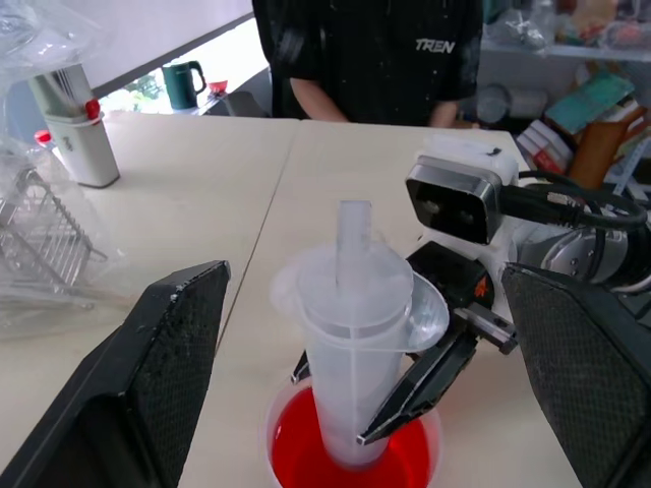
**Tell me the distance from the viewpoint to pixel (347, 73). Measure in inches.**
approx. 34.9 inches

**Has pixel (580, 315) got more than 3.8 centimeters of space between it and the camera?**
yes

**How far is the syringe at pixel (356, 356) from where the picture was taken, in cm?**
approx. 14.8 centimeters

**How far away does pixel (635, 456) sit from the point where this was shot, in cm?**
approx. 6.3 centimeters

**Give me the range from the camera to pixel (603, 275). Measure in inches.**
approx. 10.8 inches

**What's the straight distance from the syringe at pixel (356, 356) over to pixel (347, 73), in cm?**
approx. 85.4 centimeters

